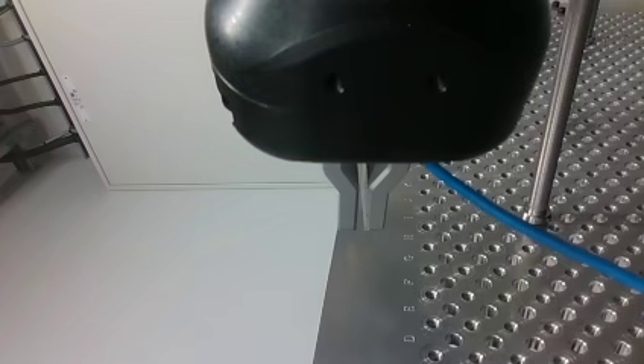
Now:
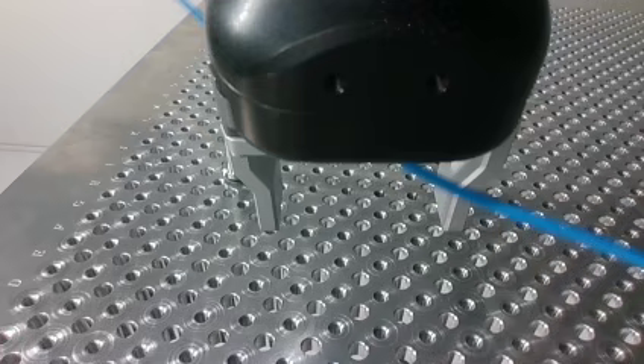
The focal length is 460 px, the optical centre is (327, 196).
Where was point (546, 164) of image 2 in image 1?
out of view
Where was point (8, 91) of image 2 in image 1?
[134, 138]
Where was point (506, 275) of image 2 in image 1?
out of view
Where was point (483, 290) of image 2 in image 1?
out of view
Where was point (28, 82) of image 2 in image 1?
[152, 128]
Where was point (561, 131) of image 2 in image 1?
out of view
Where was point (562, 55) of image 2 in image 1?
out of view
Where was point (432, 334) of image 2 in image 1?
out of view
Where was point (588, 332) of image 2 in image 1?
out of view
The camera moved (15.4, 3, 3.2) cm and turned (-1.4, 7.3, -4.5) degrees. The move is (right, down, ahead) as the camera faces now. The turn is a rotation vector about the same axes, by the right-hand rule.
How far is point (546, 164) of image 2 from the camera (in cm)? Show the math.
Same point in image 1: out of view, so can't triangulate
Depth ≈ 31.3 cm
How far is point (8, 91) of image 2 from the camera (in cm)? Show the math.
Same point in image 1: (134, 138)
Lens distortion: small
Without the rotation = (134, 138) rotated by (1.4, -7.3, 4.5) degrees = (66, 104)
Parallax in x = 66 − 8 = 58 px
Pixels from centre = 66 − 327 = -261 px
Depth = (focal length × move right − pixels from centre × move ahead) / parallax = (460 × 15.4 − (-261) × 3.2) / 58 = (7084 − (-835.2)) / 58 = 7919.2 / 58 = 136.5 cm
